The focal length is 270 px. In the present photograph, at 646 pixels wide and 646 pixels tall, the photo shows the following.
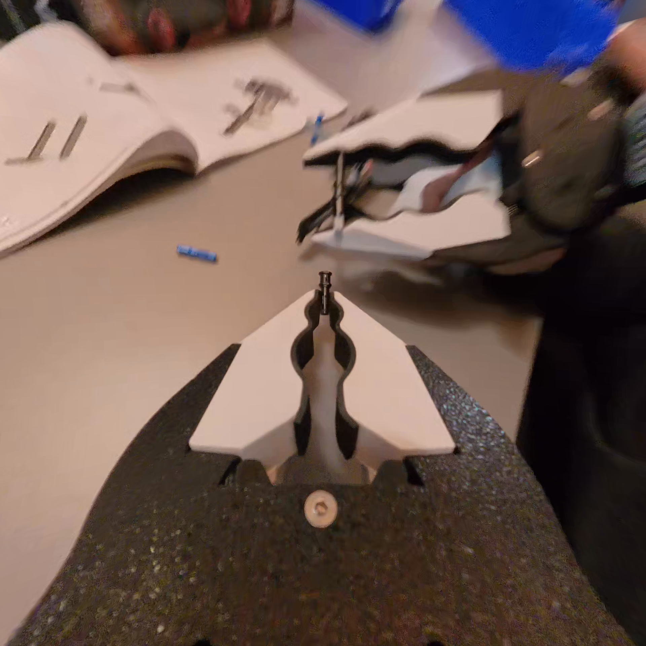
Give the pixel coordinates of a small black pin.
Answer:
[325, 285]

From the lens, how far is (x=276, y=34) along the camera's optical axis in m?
0.328

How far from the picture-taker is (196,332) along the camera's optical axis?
0.528 ft

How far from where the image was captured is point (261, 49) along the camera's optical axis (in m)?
0.303

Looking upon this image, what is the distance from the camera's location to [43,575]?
106 mm

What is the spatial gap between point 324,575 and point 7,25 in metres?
0.381

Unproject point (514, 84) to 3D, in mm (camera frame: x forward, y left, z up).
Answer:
(138, -97, 121)

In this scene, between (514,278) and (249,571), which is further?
(514,278)

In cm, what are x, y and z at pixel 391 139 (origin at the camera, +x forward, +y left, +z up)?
(13.8, -3.5, 9.4)

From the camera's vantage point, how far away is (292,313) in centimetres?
11.4

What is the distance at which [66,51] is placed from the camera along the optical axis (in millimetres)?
178

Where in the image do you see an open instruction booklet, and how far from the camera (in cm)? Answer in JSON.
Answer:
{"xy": [140, 104], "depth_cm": 17.3}

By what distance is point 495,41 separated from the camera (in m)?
0.528

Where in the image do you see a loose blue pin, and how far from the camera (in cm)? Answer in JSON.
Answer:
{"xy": [196, 253], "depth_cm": 17.6}

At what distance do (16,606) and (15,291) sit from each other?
0.454 ft

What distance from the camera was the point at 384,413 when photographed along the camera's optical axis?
0.238ft

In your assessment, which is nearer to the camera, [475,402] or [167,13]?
[475,402]

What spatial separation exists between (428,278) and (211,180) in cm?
19.2

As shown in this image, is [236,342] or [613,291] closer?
[236,342]

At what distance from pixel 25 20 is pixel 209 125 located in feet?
0.445
